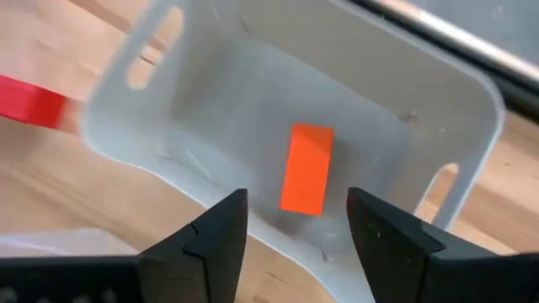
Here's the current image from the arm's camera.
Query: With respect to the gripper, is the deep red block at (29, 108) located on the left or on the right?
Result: Left.
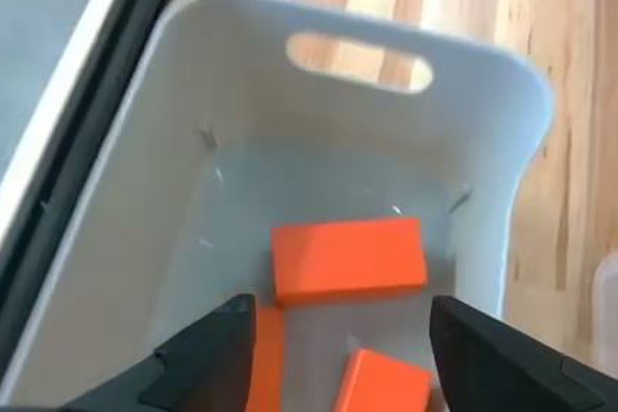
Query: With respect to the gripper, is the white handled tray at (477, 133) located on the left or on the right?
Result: Right.
